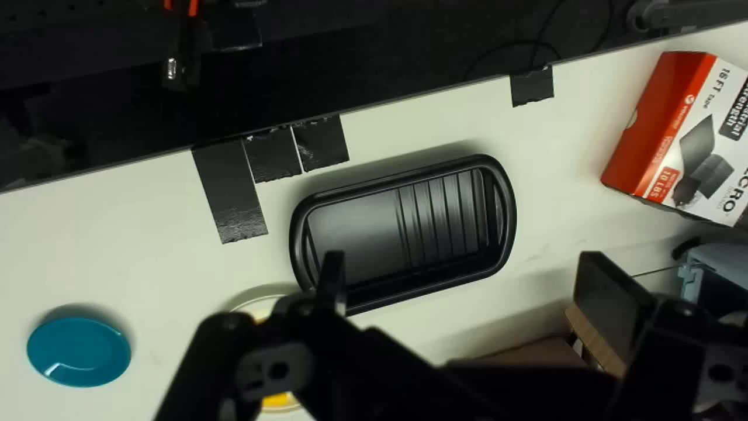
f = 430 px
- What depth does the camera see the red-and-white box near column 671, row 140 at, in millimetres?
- ~459 mm
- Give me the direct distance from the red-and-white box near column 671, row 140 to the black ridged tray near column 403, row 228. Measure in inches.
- ~11.9 in
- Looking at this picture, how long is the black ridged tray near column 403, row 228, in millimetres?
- ~255 mm
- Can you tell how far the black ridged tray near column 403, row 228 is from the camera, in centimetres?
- ~49.1 cm
